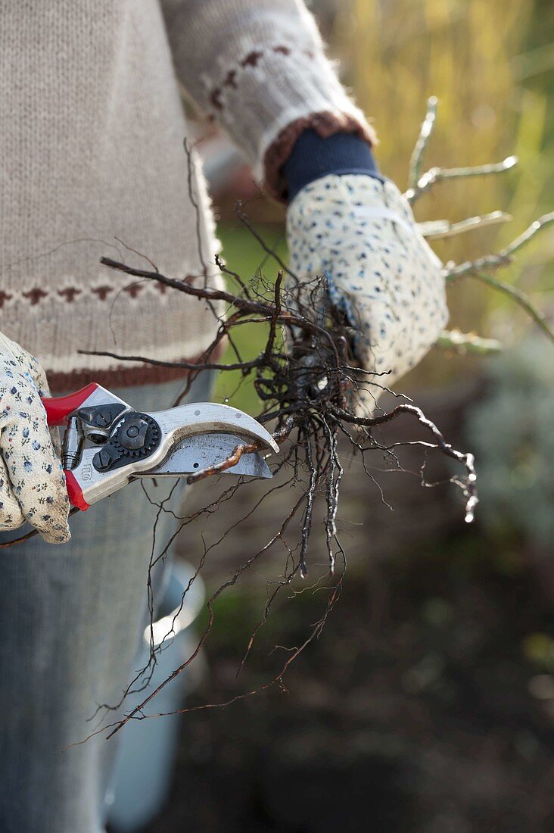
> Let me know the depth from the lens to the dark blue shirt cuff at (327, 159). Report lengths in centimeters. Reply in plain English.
From where the picture was taken, the dark blue shirt cuff at (327, 159) is about 75.3 cm away.
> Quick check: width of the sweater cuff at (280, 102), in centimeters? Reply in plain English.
Edge to edge, the sweater cuff at (280, 102) spans 9.5 cm.
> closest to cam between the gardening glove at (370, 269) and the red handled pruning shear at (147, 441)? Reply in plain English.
Between the gardening glove at (370, 269) and the red handled pruning shear at (147, 441), the one closer to the camera is the red handled pruning shear.
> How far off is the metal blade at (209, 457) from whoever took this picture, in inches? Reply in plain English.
The distance from the camera to the metal blade at (209, 457) is 24.9 in.
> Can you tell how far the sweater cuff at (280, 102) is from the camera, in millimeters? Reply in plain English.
The sweater cuff at (280, 102) has a depth from the camera of 758 mm.
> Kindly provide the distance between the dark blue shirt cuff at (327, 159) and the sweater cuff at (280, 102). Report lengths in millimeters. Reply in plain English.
The actual distance between the dark blue shirt cuff at (327, 159) and the sweater cuff at (280, 102) is close to 45 mm.
